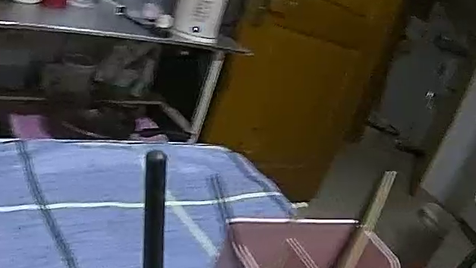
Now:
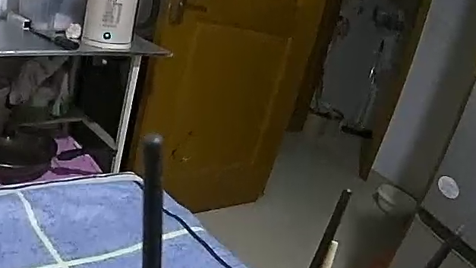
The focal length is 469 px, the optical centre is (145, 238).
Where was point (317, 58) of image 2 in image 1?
[379, 74]
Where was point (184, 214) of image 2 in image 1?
[265, 181]
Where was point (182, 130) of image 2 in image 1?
[249, 125]
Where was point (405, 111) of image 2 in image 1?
[457, 135]
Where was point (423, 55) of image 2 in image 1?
out of view
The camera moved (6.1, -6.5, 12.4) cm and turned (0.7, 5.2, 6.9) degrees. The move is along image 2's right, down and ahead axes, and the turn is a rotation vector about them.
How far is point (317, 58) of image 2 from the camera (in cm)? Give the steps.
In image 1: (379, 74)
Lens distortion: too large to triangulate
Estimated depth ≈ 305.7 cm
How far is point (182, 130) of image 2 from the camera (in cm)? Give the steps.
In image 1: (249, 125)
Lens distortion: small
Corrected for the turn = (249, 125) rotated by (-0.7, -5.2, -6.9) degrees = (191, 124)
Parallax in x = 191 - 182 = 9 px, too small to triangulate
Estimated depth ≈ 167.3 cm
